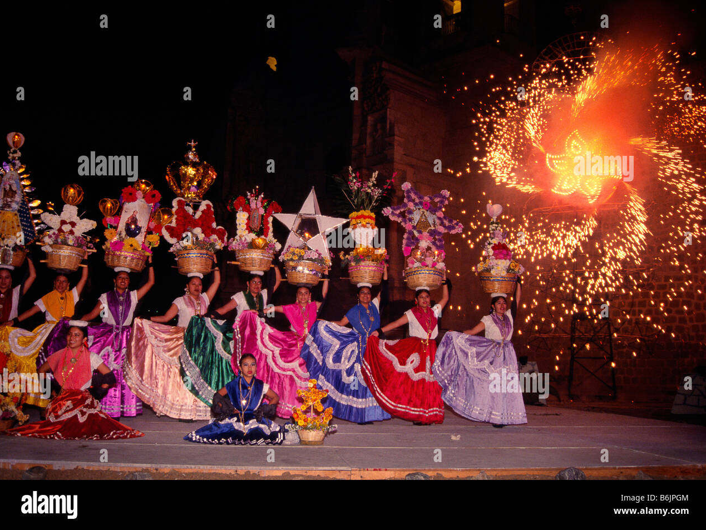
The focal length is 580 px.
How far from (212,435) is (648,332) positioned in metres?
9.70

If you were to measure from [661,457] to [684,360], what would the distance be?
7.10 meters

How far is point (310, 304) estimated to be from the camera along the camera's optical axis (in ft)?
26.2

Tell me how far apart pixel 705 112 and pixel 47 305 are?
12.1 meters

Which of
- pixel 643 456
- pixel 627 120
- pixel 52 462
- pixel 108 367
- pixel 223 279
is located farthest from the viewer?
pixel 223 279

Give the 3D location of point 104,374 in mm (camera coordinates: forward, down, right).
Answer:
(6353, 1205, -2721)

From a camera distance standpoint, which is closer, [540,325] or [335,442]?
[335,442]

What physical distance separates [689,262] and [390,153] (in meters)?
6.87

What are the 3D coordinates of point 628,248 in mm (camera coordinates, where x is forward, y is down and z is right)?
(12261, -360, 5847)

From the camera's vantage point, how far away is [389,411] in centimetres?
740

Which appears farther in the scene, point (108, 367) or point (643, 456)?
point (108, 367)

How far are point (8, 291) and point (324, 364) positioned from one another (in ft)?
13.5

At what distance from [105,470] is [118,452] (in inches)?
22.5

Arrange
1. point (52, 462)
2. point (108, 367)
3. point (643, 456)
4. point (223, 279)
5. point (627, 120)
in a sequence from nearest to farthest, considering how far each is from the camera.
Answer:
1. point (52, 462)
2. point (643, 456)
3. point (108, 367)
4. point (627, 120)
5. point (223, 279)

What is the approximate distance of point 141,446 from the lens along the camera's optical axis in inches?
204

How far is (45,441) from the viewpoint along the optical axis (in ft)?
18.1

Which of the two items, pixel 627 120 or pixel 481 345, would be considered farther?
pixel 627 120

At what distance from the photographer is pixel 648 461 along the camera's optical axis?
5.05 metres

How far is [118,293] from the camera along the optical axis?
7401mm

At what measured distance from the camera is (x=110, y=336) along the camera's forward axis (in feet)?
23.9

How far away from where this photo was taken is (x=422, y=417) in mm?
7399

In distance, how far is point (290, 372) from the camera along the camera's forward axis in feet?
25.0

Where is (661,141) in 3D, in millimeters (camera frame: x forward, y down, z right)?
(11963, -2553, 6386)
